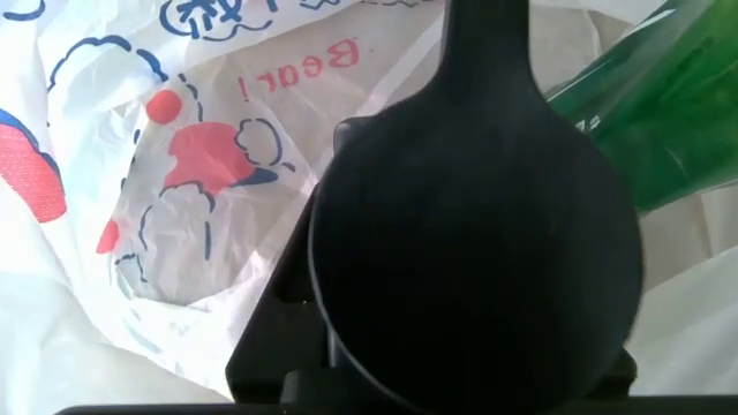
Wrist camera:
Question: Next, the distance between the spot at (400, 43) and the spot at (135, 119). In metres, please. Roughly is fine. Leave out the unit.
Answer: 0.13

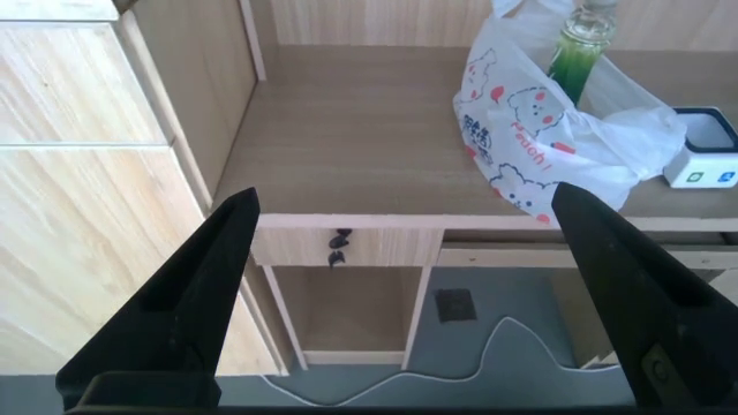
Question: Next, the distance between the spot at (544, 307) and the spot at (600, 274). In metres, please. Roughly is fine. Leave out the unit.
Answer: 1.17

